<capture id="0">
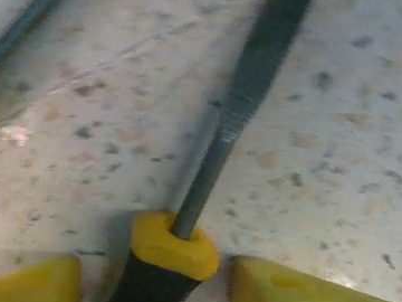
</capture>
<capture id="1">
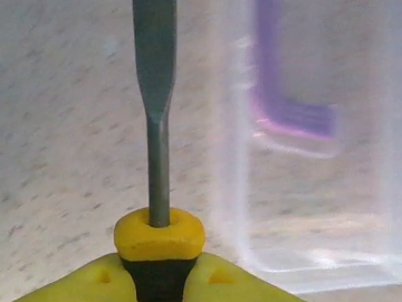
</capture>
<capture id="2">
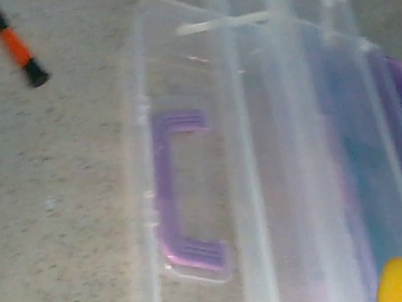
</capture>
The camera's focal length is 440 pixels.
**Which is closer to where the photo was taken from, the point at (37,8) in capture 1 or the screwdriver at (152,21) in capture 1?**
screwdriver at (152,21) in capture 1

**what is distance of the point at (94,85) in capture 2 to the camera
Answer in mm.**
341

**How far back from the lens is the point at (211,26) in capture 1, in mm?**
243

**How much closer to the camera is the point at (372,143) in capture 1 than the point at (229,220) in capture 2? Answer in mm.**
80

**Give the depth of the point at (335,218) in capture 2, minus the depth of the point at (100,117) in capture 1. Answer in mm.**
36

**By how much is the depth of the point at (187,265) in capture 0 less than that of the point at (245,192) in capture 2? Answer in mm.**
144

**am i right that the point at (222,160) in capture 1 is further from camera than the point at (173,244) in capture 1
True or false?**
True

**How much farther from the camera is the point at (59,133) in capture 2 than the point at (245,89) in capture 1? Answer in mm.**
59

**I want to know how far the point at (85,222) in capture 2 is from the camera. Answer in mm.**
298

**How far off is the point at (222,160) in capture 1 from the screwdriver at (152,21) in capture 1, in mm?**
170

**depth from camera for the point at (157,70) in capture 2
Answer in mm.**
383

